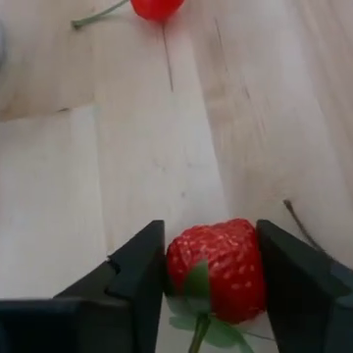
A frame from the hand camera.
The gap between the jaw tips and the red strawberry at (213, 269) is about 2 cm.
